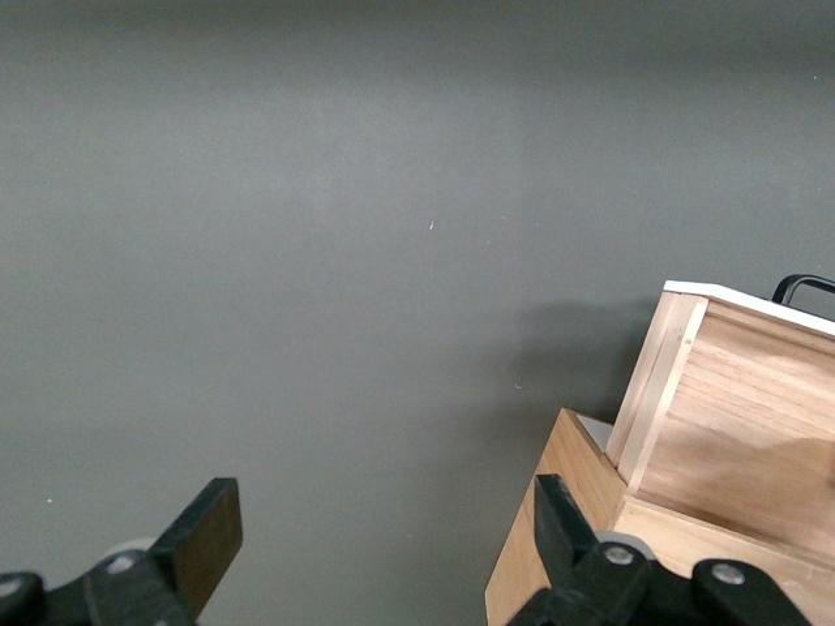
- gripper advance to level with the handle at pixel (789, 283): 0.243 m
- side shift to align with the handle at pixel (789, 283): Right 0.304 m
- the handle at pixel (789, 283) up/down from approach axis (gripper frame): Up 0.069 m
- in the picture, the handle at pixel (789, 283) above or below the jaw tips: Above
